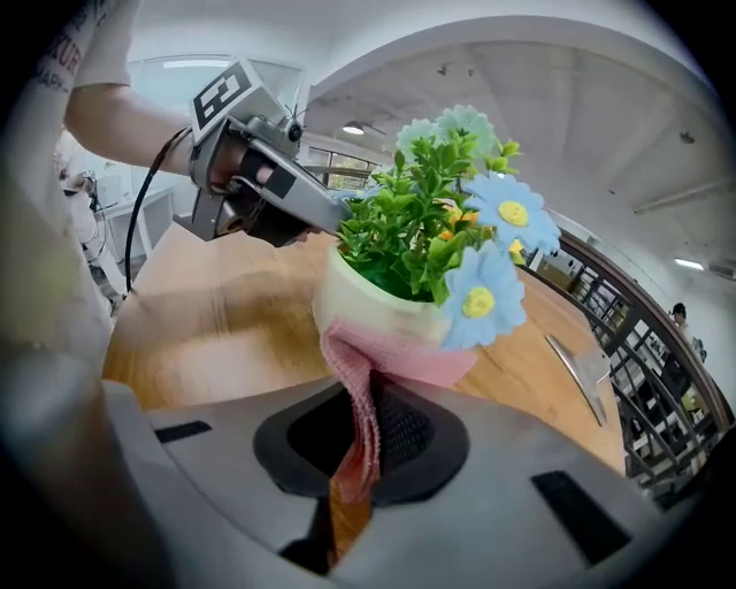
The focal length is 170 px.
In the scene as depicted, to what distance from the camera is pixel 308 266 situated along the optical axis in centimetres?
26.0

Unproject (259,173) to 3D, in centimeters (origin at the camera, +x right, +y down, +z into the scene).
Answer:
(-8.6, -9.1, 10.8)

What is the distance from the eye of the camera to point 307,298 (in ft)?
0.659

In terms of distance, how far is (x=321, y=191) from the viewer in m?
0.117

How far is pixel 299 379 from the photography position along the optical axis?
12.5cm

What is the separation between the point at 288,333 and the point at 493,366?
0.733ft

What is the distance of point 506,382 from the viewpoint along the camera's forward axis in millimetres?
145

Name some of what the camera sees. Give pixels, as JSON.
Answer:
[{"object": "cream pot", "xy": [366, 300]}, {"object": "pink cloth", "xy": [384, 359]}]

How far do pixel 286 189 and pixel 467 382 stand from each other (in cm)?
22.9

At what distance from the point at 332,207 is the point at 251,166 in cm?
7.7

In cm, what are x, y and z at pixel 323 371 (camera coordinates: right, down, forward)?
(-3.8, 6.7, 13.4)

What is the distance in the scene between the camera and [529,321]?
0.255m

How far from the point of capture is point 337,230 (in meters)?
0.130

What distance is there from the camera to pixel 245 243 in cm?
28.4

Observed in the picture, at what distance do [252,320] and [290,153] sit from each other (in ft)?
0.594
